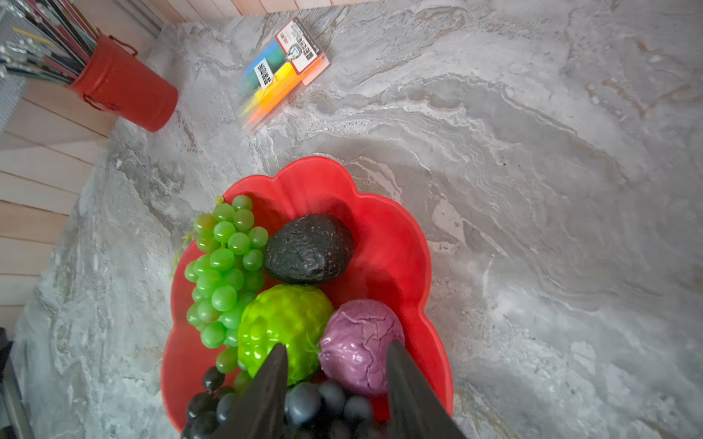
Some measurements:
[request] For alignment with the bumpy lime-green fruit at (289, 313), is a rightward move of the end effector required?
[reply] no
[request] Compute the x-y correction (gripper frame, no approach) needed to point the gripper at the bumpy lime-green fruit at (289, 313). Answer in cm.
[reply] left: 3.5cm, down: 4.5cm
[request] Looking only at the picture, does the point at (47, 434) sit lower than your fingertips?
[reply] yes
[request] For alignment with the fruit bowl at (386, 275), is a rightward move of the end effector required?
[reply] yes
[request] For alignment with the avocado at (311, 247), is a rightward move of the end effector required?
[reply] no
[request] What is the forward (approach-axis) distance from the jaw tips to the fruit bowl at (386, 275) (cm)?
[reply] 9.6cm
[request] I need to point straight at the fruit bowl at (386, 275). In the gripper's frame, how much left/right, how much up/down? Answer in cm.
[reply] right: 3.8cm, down: 4.1cm
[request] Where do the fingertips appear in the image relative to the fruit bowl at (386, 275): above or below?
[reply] below
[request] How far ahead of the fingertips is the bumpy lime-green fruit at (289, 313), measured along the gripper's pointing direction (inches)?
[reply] 2.5in
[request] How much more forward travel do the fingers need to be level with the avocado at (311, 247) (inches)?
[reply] 3.7in
